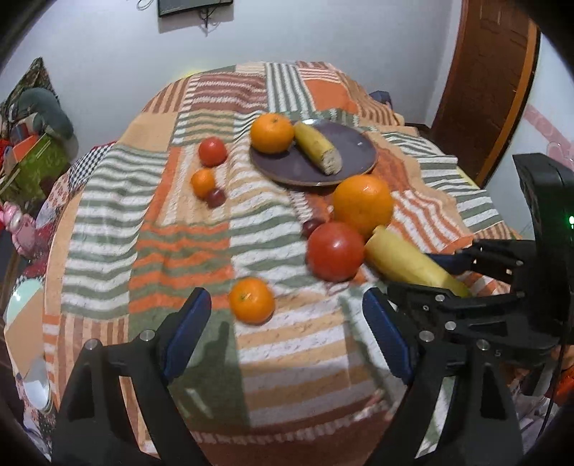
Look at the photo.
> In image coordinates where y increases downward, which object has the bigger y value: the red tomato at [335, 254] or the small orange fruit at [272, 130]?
the red tomato
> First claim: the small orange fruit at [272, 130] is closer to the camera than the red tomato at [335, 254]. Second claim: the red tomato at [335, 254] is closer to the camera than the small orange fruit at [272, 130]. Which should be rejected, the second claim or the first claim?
the first claim
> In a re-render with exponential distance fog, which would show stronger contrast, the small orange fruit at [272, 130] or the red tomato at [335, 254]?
the red tomato
